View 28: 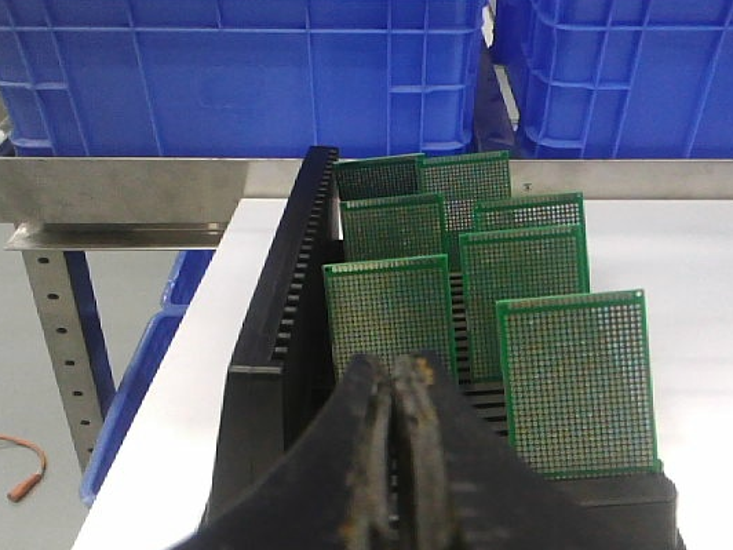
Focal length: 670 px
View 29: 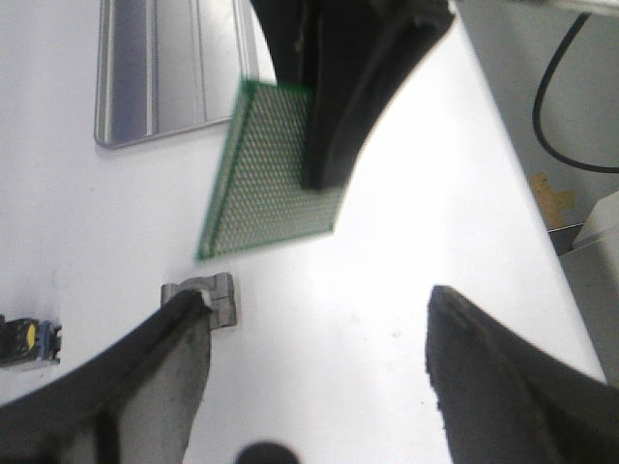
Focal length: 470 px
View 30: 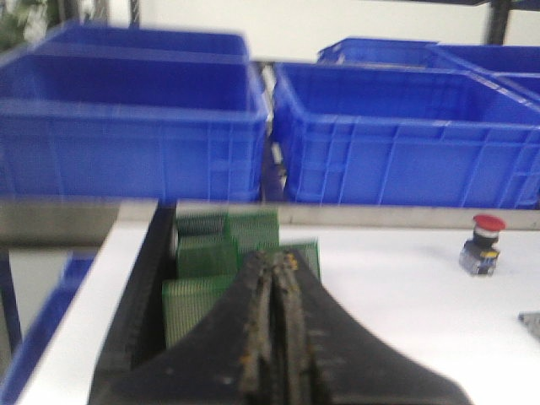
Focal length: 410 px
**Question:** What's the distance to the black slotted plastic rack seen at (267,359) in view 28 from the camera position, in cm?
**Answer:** I'd say 26.0 cm.

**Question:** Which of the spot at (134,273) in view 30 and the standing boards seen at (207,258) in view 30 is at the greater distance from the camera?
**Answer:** The standing boards seen at (207,258) in view 30 lies farther out.

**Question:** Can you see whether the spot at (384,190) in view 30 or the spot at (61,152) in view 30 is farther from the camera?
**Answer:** The spot at (384,190) in view 30 is more distant.

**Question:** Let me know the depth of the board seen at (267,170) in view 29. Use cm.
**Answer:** 14.5 cm or so.

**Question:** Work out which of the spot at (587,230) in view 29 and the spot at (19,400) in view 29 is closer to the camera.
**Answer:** Pretty sure it's the spot at (19,400) in view 29.

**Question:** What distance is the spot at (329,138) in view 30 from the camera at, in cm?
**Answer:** Its depth is about 58.6 cm.

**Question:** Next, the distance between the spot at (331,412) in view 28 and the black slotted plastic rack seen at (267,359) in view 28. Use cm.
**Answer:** I get 16.4 cm.

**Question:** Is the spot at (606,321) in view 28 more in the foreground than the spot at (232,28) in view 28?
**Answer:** Yes

